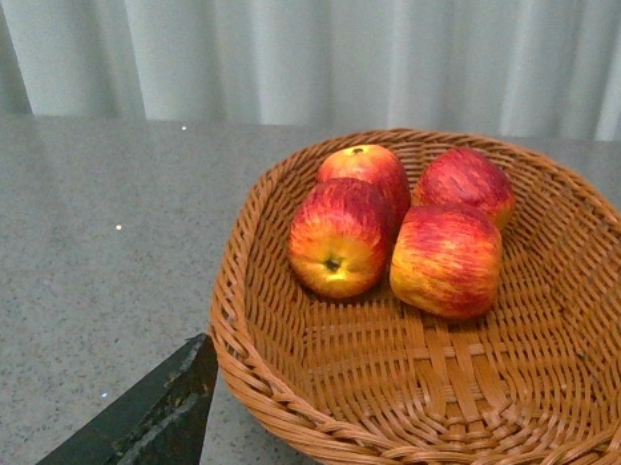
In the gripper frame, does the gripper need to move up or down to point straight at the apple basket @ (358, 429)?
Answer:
down
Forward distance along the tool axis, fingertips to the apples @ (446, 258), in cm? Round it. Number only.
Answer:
17
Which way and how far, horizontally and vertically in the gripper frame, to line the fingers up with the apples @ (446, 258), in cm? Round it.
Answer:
right: 3 / down: 9
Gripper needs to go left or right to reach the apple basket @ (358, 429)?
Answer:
left
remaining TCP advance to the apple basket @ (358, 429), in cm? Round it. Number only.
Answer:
5
